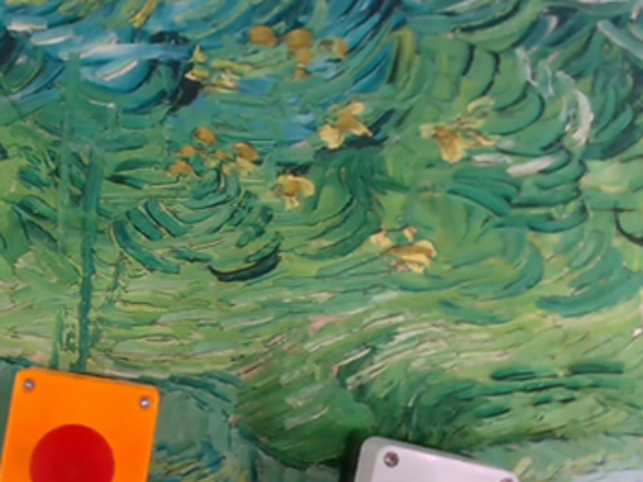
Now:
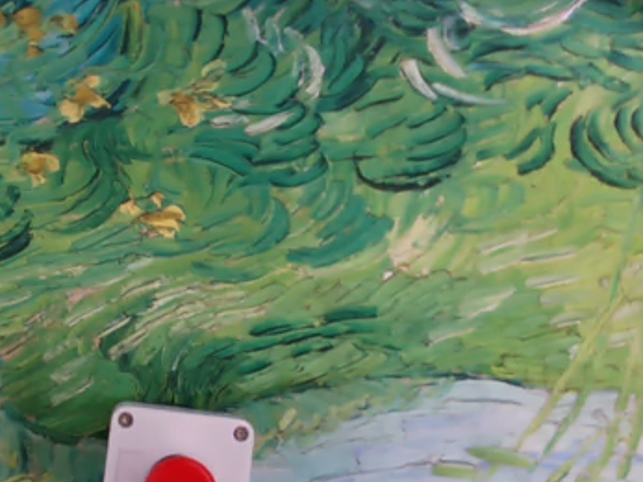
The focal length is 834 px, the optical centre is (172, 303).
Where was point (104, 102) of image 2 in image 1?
[366, 130]
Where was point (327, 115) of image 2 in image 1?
[591, 164]
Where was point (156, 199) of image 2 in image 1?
[408, 232]
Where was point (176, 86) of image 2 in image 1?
[441, 119]
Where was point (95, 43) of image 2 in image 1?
[363, 70]
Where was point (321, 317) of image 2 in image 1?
[565, 368]
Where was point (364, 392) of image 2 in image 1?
[601, 447]
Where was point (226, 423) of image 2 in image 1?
[493, 474]
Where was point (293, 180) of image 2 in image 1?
[551, 226]
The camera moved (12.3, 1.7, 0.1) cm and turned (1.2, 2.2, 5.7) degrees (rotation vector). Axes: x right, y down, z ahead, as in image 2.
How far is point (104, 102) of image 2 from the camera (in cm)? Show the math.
In image 1: (366, 130)
Lens distortion: small
Corrected for the turn = (366, 130) rotated by (-1.2, -2.2, -5.7) degrees = (315, 133)
Shift in x = 315 − 104 = 211 px
Pixels from centre = 315 − 172 = 143 px
Depth = (focal length × move right − pixels from centre × move ahead) / shift = (834 × 12.3 − 143 × 0.1) / 211 = (10258.2 − 14.3) / 211 = 10243.9 / 211 = 48.5 cm
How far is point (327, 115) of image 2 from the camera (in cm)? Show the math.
In image 1: (591, 164)
Lens distortion: small
Corrected for the turn = (591, 164) rotated by (-1.2, -2.2, -5.7) degrees = (536, 146)
Shift in x = 536 − 327 = 209 px
Pixels from centre = 536 − 172 = 364 px
Depth = (focal length × move right − pixels from centre × move ahead) / shift = (834 × 12.3 − 364 × 0.1) / 209 = (10258.2 − 36.4) / 209 = 10221.8 / 209 = 48.9 cm
